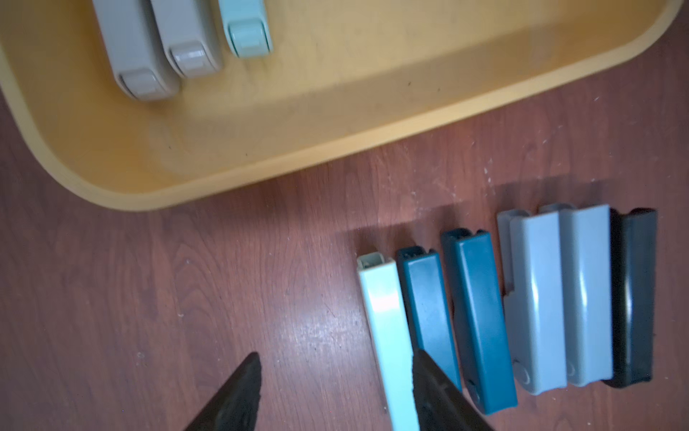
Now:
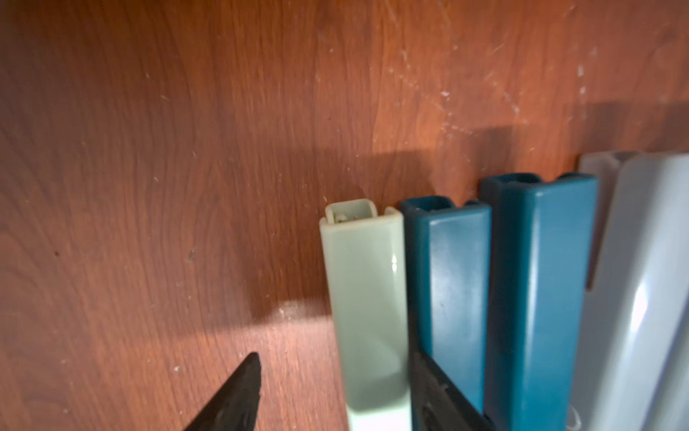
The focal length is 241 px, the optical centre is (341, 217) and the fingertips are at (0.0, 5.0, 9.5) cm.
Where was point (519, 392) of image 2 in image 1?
[480, 363]
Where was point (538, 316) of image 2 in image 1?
[477, 314]
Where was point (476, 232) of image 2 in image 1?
[433, 266]
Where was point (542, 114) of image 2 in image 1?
[469, 195]
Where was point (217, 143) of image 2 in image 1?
[299, 232]
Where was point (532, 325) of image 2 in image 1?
[475, 318]
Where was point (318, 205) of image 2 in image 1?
[352, 257]
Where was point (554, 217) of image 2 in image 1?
[472, 255]
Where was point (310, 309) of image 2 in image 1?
[352, 318]
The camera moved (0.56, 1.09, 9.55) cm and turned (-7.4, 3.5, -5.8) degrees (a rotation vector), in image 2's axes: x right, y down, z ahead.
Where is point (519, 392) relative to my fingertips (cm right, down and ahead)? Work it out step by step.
In image 1: (480, 363)
Lens distortion: small
Corrected for the turn = (480, 363) rotated by (7.4, -3.5, 5.8) degrees = (440, 331)
Shift in x = 440 - 519 = -79 px
Pixels from centre = 440 - 341 = 99 px
Depth = (focal length · move right - pixels from centre · move ahead) / shift = (241 · 0.56 - 99 · 9.55) / (-79) = (134.96 - 945.45) / (-79) = -810.49 / (-79) = 10.3 cm
Right of the camera ≈ 7.6 cm
Down from the camera ≈ 7.0 cm
Offset = (right, down, depth) - fingertips = (7.6, 7.0, 10.3) - (0.0, 5.0, 9.5) = (7.6, 2.0, 0.8) cm
Between the fingers? no
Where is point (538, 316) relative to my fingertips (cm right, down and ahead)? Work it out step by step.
In image 1: (477, 314)
Lens distortion: small
Corrected for the turn = (477, 314) rotated by (7.4, -3.5, 5.8) degrees = (445, 289)
Shift in x = 445 - 538 = -93 px
Pixels from centre = 445 - 341 = 104 px
Depth = (focal length · move right - pixels from centre · move ahead) / shift = (241 · 0.56 - 104 · 9.55) / (-93) = (134.96 - 993.2) / (-93) = -858.24 / (-93) = 9.2 cm
Right of the camera ≈ 7.6 cm
Down from the camera ≈ 3.6 cm
Offset = (right, down, depth) - fingertips = (7.6, 3.6, 9.2) - (0.0, 5.0, 9.5) = (7.6, -1.4, -0.3) cm
Between the fingers? no
